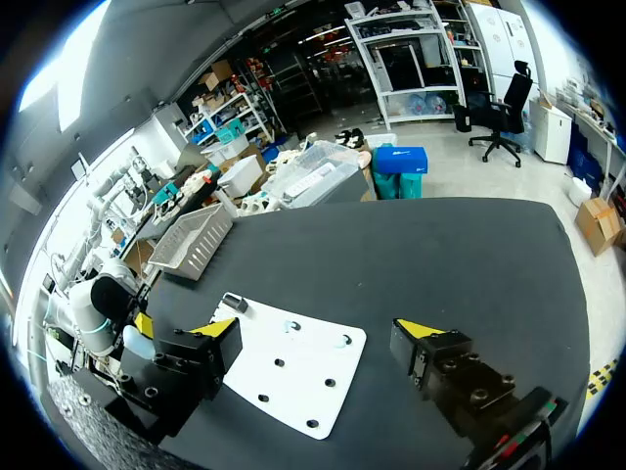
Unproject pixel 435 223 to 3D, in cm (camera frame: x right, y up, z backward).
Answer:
(20.6, 3.9, -31.6)

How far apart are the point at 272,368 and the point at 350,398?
11.8 cm

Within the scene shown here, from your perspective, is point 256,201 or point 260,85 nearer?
point 256,201

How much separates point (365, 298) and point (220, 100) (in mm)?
4252

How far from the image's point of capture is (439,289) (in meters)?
0.244

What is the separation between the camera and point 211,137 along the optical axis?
12.111ft

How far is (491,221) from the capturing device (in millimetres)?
263

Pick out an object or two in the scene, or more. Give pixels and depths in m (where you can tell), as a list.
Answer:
- board (292, 377): 0.234 m
- case (137, 343)

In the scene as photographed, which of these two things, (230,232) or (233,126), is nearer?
(230,232)

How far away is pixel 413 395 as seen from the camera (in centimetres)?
17.1

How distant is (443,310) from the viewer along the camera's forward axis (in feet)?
0.729

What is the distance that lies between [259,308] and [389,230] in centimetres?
26.6

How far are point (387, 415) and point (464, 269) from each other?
22.1 cm

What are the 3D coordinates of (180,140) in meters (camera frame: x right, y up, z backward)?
(-3.426, 2.643, -3.837)

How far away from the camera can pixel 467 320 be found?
0.198 meters

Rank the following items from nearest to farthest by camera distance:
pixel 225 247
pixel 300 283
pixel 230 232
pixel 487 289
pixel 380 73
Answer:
pixel 487 289
pixel 300 283
pixel 225 247
pixel 230 232
pixel 380 73

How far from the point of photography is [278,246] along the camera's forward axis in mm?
445

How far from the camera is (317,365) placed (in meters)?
0.235
